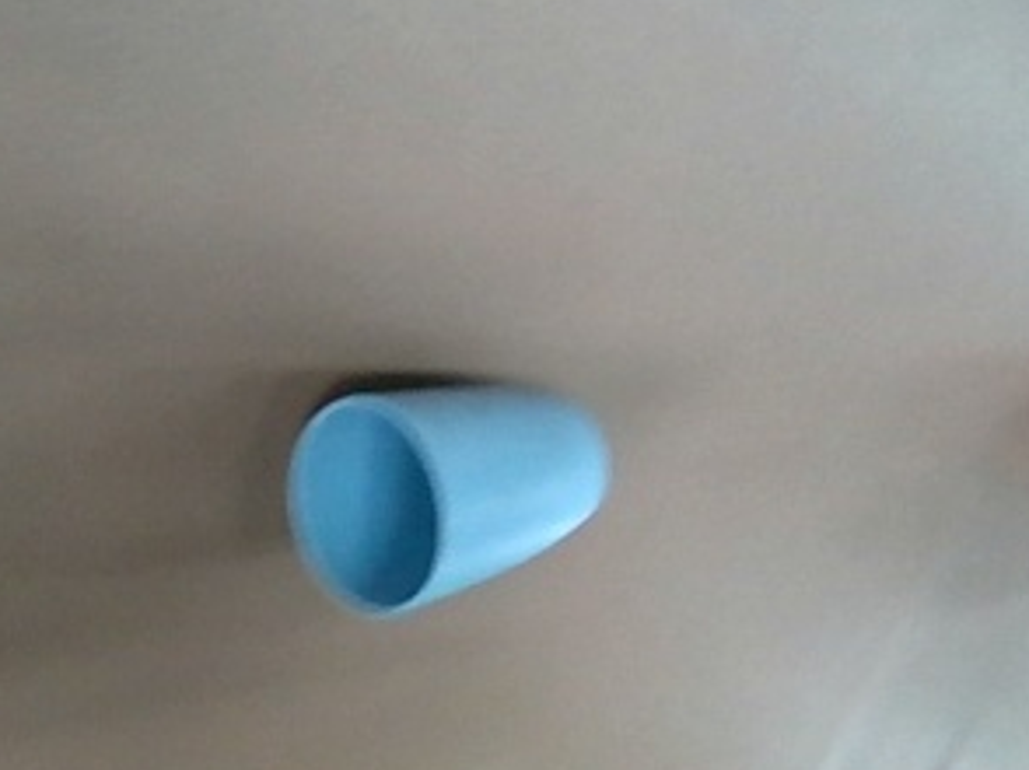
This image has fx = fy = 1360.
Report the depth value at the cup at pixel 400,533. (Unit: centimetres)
50.6 cm.
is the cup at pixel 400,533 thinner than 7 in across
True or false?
True.
